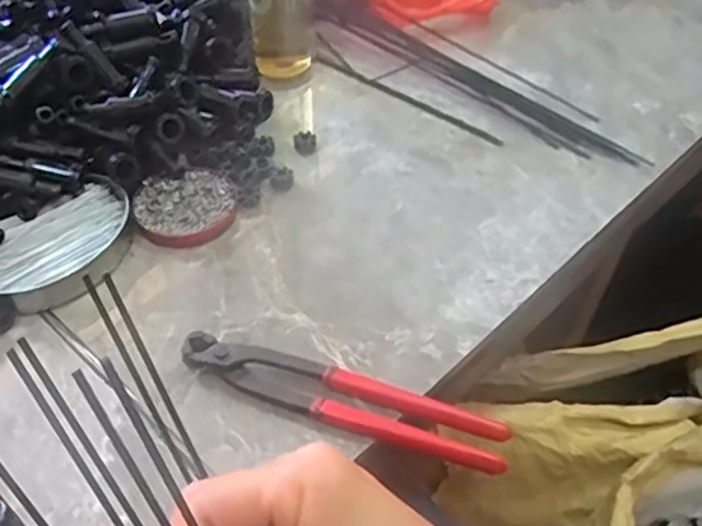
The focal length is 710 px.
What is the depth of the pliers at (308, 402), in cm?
43.0
